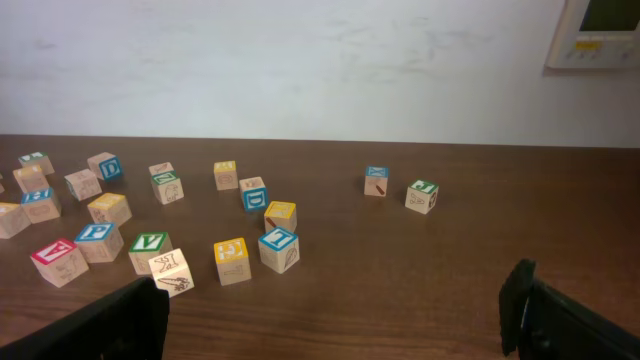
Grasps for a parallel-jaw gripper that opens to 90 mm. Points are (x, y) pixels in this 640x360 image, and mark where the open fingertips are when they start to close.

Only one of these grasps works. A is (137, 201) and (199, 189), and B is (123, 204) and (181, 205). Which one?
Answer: A

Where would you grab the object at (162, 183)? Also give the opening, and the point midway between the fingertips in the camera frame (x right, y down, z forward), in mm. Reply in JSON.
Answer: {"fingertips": [[145, 193], [184, 181]], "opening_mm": 55, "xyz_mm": [-220, 12, 470]}

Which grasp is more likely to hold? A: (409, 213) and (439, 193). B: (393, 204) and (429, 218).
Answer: A

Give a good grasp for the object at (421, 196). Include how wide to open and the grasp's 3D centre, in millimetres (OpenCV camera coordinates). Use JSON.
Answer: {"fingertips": [[398, 197], [443, 205]], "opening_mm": 58, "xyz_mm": [139, 30, 436]}

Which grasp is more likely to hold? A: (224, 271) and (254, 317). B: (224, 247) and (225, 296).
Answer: B

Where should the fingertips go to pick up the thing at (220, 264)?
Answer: [[213, 255], [240, 289]]

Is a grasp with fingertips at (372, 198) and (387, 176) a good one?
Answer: Yes

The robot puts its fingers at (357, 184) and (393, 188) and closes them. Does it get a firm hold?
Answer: Yes

